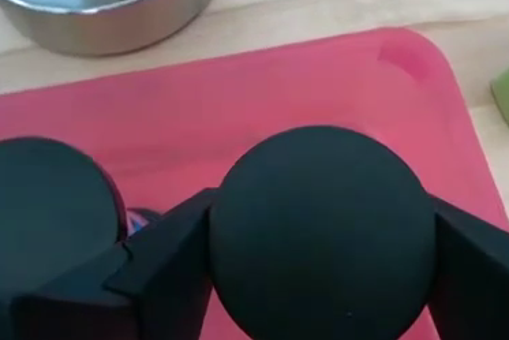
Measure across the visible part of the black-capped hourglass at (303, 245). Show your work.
True size: about 4.3 cm
Edges: (210, 245), (435, 245)
Size in pixels = 435 - 210 = 225 px
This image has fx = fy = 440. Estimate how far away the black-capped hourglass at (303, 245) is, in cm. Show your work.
Depth = focal length * true size / size in pixels = 440 * 4.3 / 225 = 8.4 cm
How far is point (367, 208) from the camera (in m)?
0.085
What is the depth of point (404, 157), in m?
0.196
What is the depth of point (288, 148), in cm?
8.9
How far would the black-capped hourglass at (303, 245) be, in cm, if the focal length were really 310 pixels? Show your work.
Depth = focal length * true size / size in pixels = 310 * 4.3 / 225 = 5.9 cm
